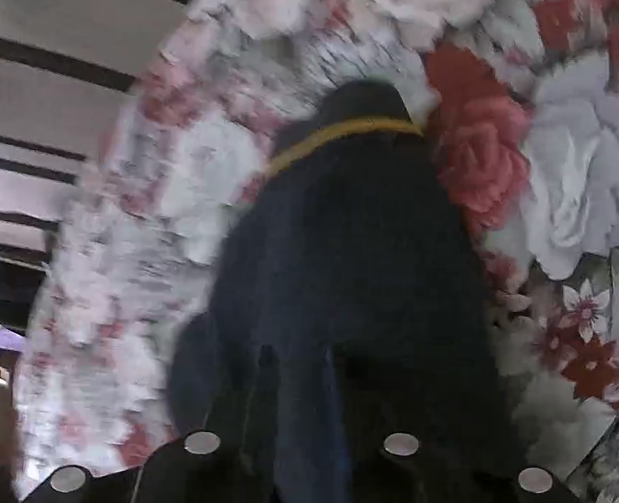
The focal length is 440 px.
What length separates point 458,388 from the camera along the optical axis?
0.119 m

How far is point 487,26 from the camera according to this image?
0.470 ft

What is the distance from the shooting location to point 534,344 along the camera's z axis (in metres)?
0.129

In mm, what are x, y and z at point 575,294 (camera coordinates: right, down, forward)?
(84, 14, 119)

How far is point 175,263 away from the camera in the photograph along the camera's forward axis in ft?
0.993

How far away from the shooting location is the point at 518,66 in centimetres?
13.7

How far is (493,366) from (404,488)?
7.0 cm

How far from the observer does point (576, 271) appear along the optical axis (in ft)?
0.391

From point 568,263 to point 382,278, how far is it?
0.200ft

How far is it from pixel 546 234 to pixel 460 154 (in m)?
0.046

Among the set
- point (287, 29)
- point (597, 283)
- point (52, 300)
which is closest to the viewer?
point (597, 283)

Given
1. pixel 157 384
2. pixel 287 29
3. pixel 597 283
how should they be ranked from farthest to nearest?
pixel 157 384 > pixel 287 29 > pixel 597 283

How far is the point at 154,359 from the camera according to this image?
29.3 cm

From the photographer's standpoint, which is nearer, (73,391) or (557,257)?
(557,257)

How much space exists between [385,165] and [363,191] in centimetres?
1.4

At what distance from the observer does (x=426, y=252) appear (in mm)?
137

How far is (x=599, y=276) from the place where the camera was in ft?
0.369

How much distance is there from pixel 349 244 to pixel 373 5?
11.8 cm

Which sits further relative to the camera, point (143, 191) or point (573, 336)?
point (143, 191)

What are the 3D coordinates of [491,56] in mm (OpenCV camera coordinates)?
(70, -74, 145)

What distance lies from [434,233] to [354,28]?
110 millimetres

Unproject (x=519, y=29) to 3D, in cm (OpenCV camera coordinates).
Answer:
(7.9, -8.2, 13.4)

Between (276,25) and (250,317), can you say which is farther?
(276,25)
